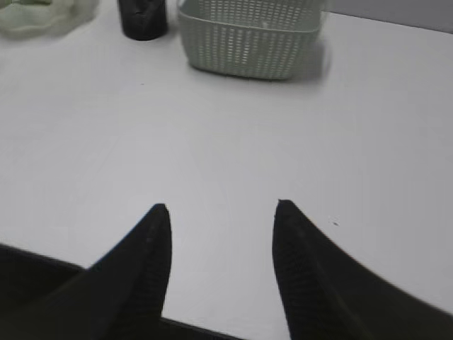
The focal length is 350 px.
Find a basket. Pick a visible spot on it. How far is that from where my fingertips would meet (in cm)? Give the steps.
Where the fingertips would meet: at (224, 230), depth ≈ 12.1 cm
Basket: at (262, 39), depth ≈ 46.0 cm
Ahead = object depth - fingertip depth = 46.0 - 12.1 = 33.9 cm
Right of the fingertips ≈ 4.7 cm
Down from the fingertips ≈ -18.1 cm
Distance = √(ahead² + right² + down²) = √(33.9² + 4.7² + (-18.1)²) = 38.7 cm
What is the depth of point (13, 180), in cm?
39.6
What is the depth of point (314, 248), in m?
0.088
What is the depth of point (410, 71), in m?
0.550
